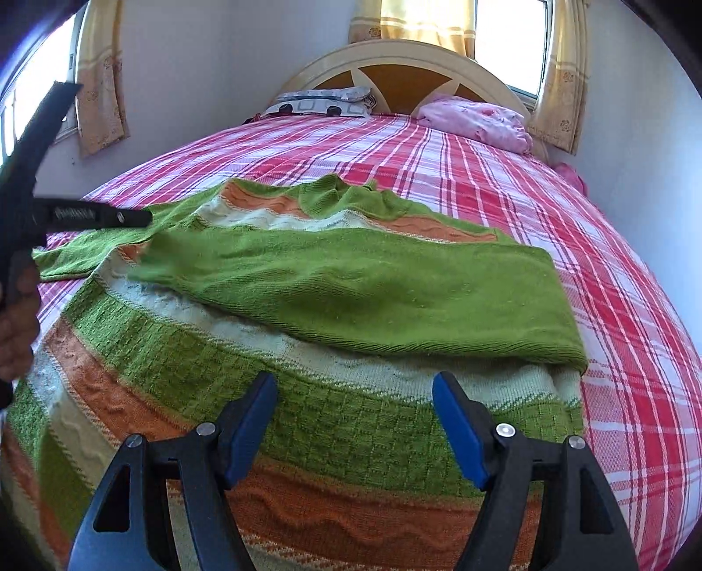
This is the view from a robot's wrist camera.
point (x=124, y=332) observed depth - 135 millimetres
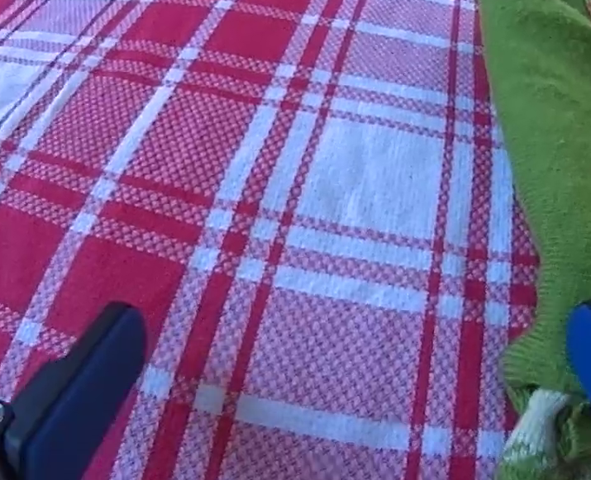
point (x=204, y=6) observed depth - 213 millimetres
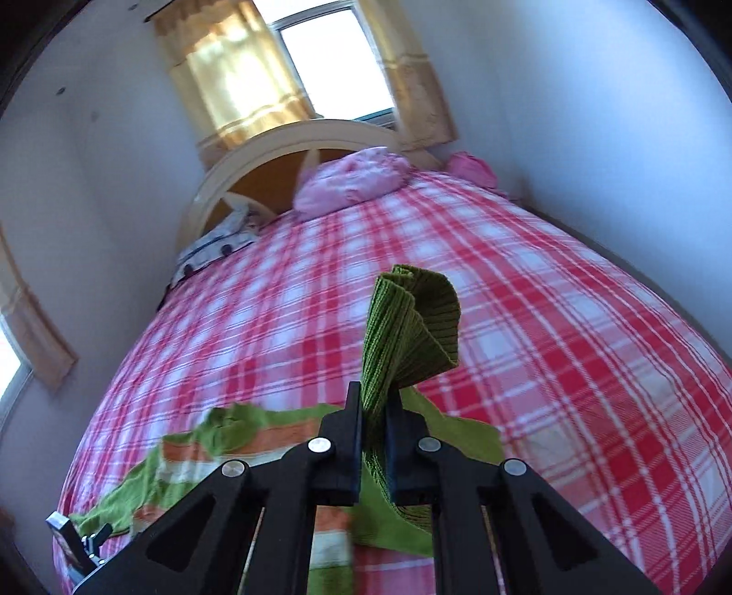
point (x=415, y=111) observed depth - 1263 millimetres
